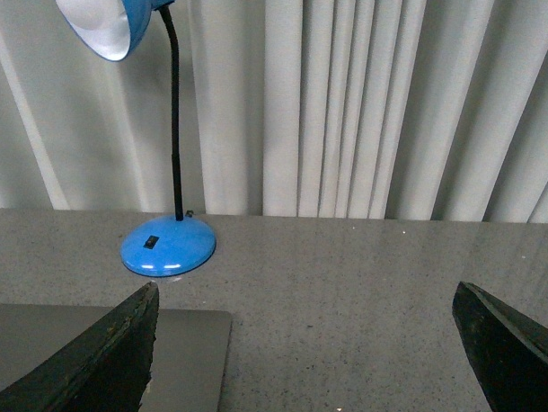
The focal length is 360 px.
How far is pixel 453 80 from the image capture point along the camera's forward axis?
1.654ft

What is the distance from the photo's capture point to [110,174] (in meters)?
0.658

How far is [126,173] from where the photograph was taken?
2.080 feet

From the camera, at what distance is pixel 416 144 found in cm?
58.5

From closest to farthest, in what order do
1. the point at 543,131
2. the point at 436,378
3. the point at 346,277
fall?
the point at 436,378 < the point at 346,277 < the point at 543,131

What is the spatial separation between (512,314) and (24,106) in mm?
649

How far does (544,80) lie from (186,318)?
1.939ft

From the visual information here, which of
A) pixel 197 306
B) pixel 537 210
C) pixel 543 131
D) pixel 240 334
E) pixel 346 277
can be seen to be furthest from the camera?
pixel 537 210

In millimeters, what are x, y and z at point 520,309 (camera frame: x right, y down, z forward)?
(311, 130, 446)

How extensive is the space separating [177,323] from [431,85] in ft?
1.581

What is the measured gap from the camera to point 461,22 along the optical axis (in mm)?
471

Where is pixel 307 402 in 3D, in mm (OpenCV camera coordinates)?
(32, 188, 337)

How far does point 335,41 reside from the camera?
1.567ft

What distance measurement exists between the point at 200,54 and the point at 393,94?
0.909ft

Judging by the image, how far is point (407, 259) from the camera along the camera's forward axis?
532 millimetres

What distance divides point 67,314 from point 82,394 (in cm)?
42.1

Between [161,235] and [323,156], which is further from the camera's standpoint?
[323,156]

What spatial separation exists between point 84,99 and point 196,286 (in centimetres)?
36.6

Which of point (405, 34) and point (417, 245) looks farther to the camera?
point (417, 245)

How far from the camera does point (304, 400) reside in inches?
13.32

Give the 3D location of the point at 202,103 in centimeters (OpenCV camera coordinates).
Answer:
(-10.7, -15.5, 53.9)

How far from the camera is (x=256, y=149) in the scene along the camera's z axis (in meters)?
0.609

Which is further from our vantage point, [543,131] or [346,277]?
[543,131]
